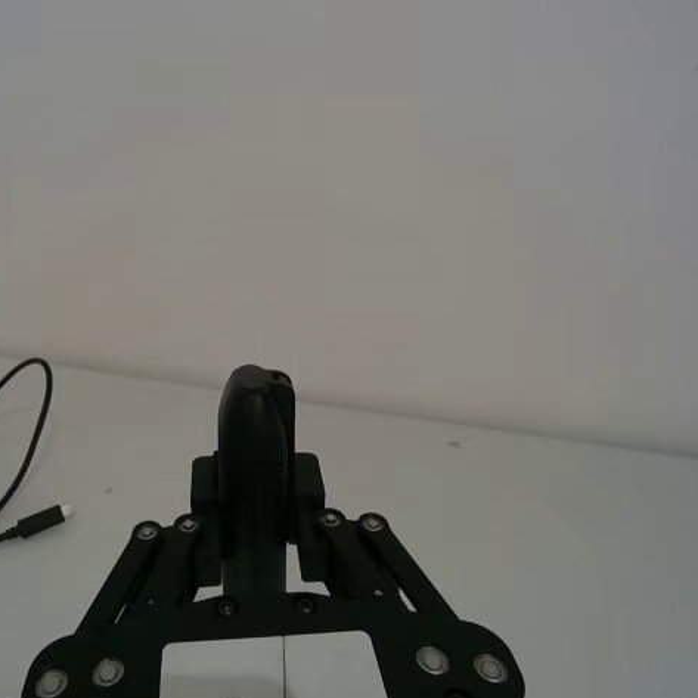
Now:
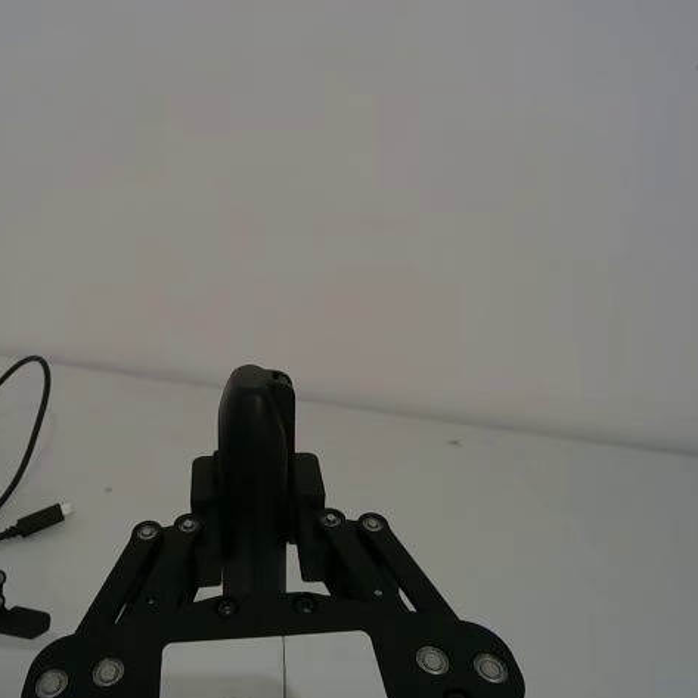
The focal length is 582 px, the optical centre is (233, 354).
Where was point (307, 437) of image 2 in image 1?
[307, 438]
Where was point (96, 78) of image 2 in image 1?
[97, 81]
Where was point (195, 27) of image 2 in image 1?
[196, 29]
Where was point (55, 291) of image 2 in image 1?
[56, 293]
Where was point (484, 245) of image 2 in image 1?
[485, 246]
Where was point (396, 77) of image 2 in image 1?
[396, 79]
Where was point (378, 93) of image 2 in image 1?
[378, 95]
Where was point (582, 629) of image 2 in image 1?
[583, 630]
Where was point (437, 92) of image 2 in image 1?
[437, 93]
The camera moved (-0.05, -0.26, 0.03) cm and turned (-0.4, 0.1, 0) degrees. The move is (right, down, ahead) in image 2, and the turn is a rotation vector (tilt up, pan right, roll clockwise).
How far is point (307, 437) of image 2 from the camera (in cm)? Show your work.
In image 1: (307, 438)
Lens distortion: small
With the camera's turn undone = (307, 438) rotated by (0.4, -0.1, 0) degrees = (306, 434)
Parallax in y = 434 - 437 = -3 px, too small to triangulate
Depth by eye ≈ 52.3 cm
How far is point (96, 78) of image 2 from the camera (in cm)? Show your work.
In image 1: (97, 81)
Lens distortion: small
With the camera's turn undone = (97, 81) rotated by (0.4, -0.1, 0) degrees = (95, 76)
Parallax in y = 76 - 78 = -2 px, too small to triangulate
Depth by eye ≈ 50.5 cm
